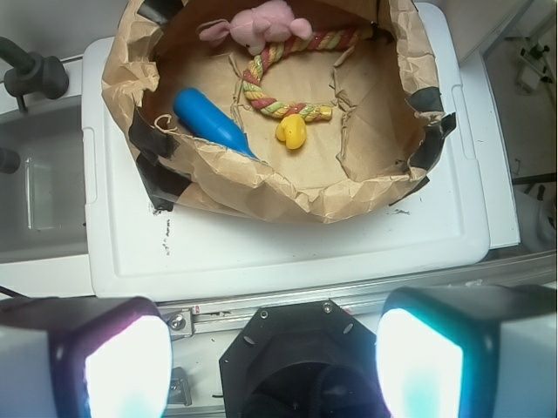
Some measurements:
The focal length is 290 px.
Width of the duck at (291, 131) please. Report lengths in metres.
0.031 metres wide.
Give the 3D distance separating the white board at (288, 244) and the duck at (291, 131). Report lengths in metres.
About 0.115 metres apart.
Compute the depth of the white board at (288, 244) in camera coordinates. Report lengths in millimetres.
I'd say 302 millimetres.
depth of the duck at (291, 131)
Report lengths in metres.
It's 0.284 metres away.
